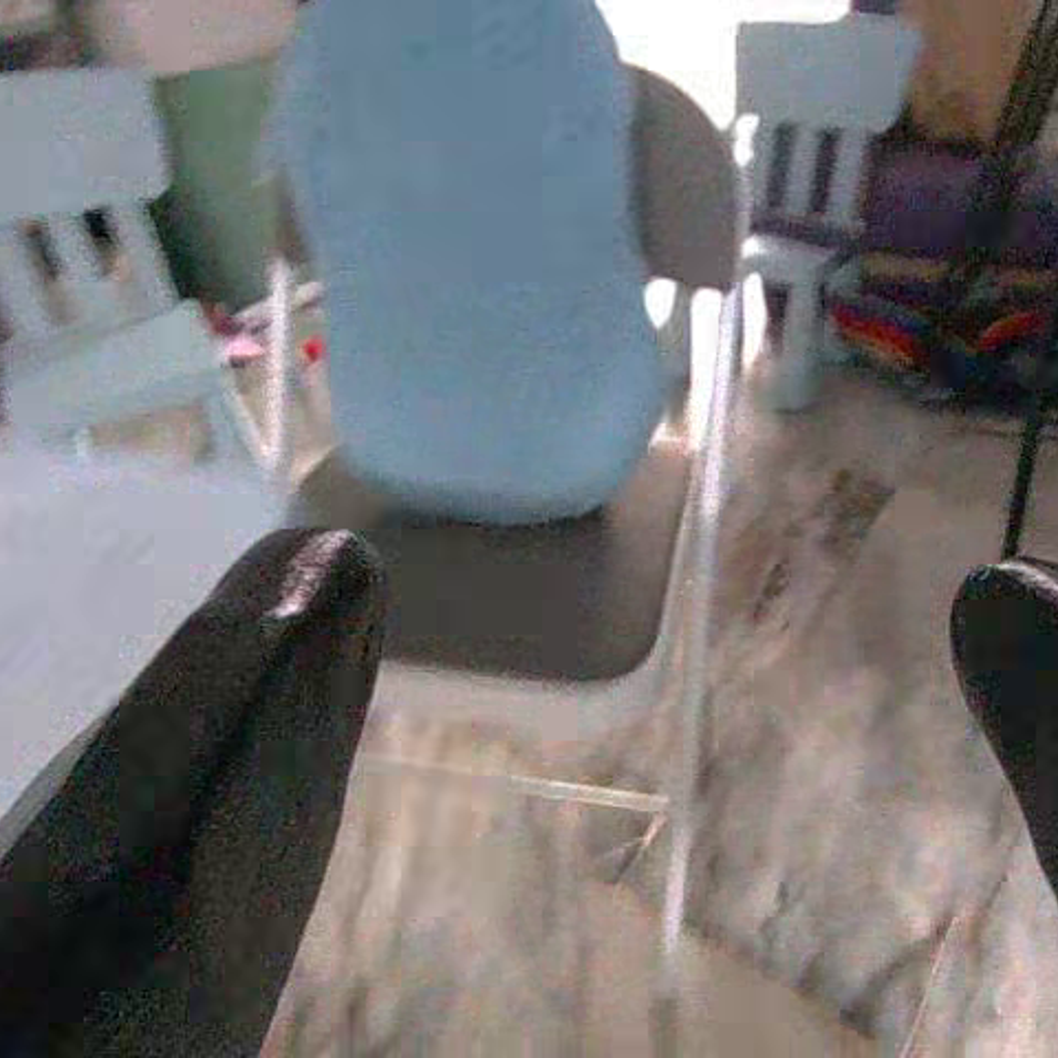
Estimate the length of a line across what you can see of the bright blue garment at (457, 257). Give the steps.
True size ~ 24.6 cm
Opposite edges: (322, 273), (633, 238)
Size in the image = sqrt((633 - 322)**2 + (273 - 238)**2) = 313 px
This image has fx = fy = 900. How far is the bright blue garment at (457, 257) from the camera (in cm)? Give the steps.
Depth = focal length * true size / size in the image = 900 * 24.6 / 313 = 70.7 cm
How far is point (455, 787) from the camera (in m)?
1.037
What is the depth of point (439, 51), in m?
0.667
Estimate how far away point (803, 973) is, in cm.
86.8
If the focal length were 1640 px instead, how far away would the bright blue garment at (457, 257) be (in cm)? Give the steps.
Depth = focal length * true size / size in the image = 1640 * 24.6 / 313 = 128.9 cm
